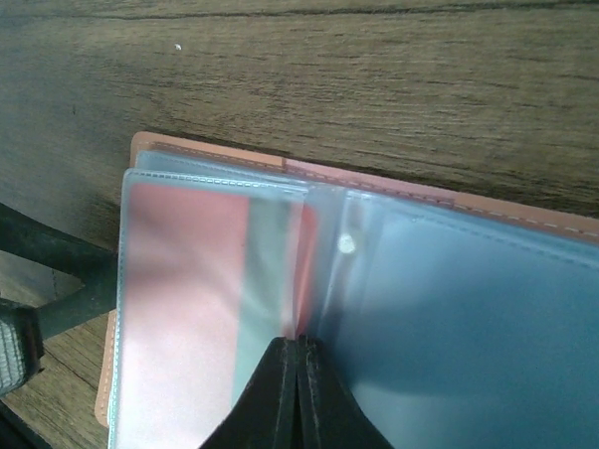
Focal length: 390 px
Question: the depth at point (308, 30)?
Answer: About 0.096 m from the camera.

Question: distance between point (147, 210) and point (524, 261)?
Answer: Around 0.089 m, point to point.

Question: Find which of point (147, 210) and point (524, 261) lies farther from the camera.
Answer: Point (147, 210) is deeper.

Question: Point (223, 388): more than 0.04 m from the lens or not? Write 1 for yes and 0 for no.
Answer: 1

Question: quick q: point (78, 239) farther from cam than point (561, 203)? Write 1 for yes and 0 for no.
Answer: 1

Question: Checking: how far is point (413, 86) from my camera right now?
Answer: Roughly 0.085 m from the viewpoint.

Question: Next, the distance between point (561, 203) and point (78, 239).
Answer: Straight line: 0.128 m.

